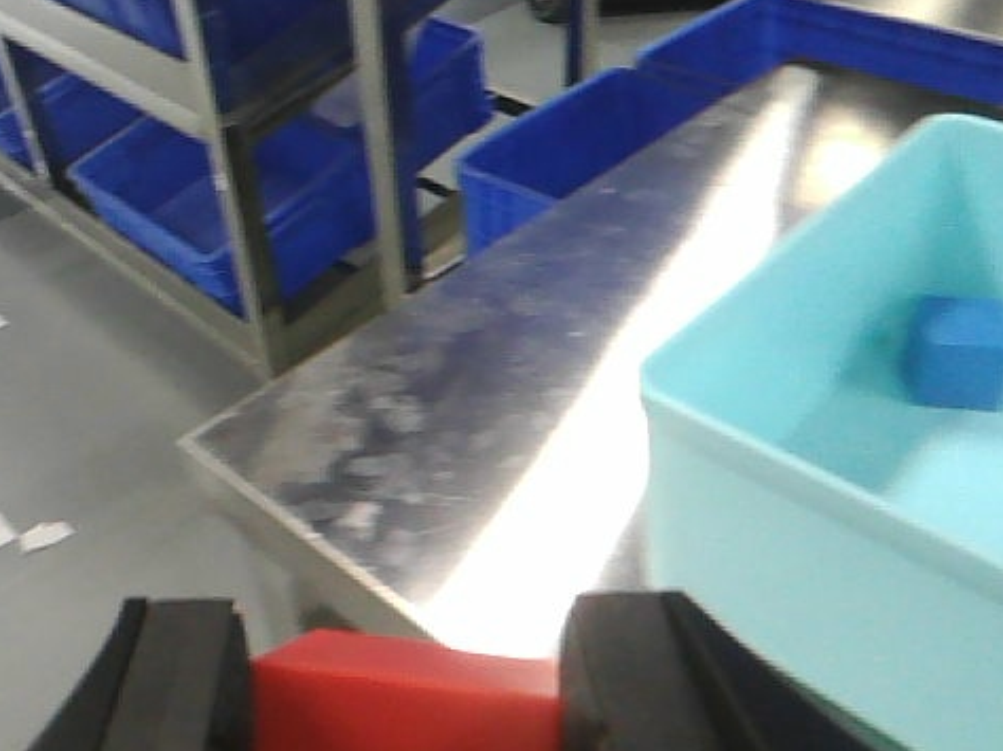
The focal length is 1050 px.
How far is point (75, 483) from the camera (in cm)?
155.0
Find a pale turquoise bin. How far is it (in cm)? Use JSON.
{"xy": [881, 542], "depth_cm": 29.6}
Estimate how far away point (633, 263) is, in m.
0.564
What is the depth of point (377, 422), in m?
0.476
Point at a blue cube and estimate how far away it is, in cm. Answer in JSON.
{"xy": [961, 354], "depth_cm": 43.7}
